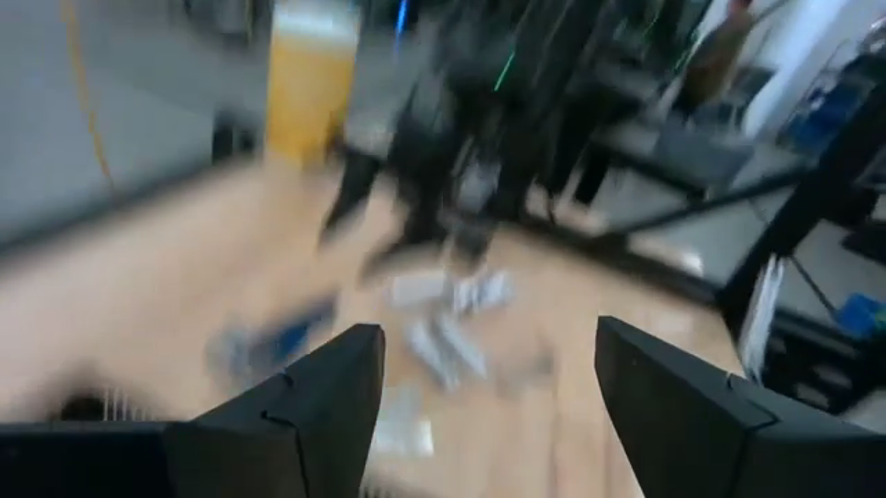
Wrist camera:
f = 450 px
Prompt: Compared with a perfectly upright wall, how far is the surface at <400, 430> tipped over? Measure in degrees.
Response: 88

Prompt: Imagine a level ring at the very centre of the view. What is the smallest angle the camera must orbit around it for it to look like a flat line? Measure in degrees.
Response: 33

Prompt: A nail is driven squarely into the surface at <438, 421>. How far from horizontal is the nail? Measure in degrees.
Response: 90

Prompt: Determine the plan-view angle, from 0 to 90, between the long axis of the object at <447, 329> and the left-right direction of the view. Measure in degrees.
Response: 56

